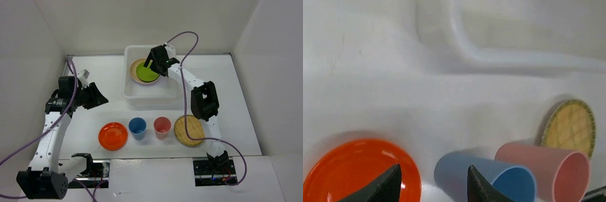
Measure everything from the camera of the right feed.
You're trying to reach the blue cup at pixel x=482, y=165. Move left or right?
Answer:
I'm going with right.
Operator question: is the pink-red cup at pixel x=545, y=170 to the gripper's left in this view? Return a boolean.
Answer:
false
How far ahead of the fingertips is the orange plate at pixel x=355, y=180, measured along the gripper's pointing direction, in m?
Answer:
0.086 meters more.
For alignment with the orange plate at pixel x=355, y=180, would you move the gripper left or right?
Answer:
Going by the photo, left.
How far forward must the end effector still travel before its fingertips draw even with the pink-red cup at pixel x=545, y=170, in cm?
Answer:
About 11.5 centimeters.
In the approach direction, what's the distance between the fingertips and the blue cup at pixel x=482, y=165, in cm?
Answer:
Around 10.0 centimeters forward.
